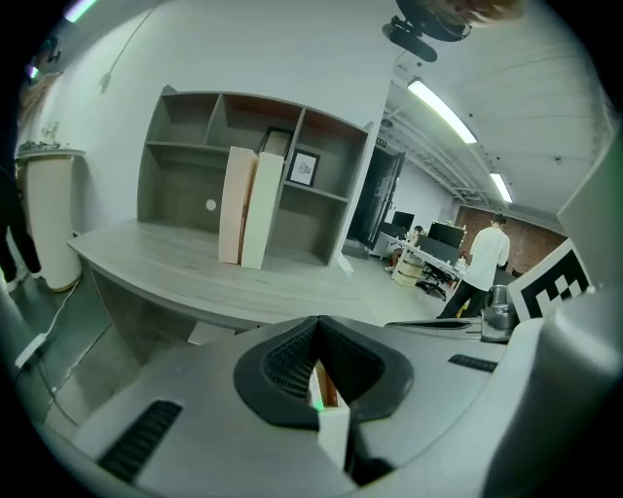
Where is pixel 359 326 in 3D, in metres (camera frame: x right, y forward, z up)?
(0.030, 0.087, -0.052)

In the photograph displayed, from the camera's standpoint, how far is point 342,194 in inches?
23.21

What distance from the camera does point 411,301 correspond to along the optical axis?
7.020ft

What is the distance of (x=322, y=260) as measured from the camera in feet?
2.117

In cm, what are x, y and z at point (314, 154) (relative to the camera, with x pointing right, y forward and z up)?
(0.3, 55.0, 38.5)

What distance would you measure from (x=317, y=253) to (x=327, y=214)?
0.189 metres

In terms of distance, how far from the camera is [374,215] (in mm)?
3386

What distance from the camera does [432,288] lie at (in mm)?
2764

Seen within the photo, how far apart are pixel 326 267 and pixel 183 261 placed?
18.95 inches

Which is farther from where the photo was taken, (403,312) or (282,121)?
(403,312)

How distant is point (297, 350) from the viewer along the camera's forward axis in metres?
0.079

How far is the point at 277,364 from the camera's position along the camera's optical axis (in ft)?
0.208

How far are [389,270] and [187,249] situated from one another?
356.1 cm

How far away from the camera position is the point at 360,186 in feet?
2.094

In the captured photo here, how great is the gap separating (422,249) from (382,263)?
150.8 cm

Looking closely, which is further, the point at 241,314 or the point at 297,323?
the point at 241,314

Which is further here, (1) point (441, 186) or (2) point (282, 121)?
(1) point (441, 186)
